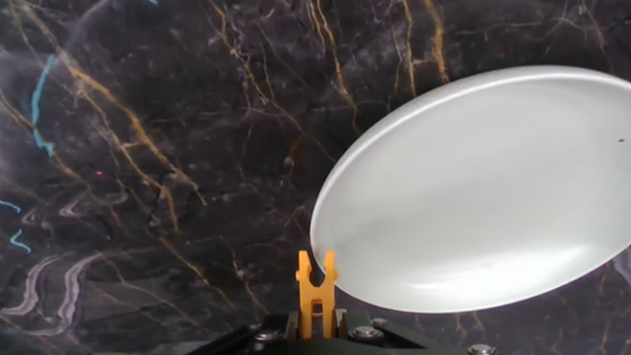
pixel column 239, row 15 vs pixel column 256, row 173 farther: Pixel column 256, row 173
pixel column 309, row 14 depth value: 8.3 inches
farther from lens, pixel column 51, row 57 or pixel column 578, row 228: Pixel column 578, row 228
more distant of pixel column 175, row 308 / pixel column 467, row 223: Pixel column 175, row 308
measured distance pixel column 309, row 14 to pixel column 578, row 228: 8.8 inches
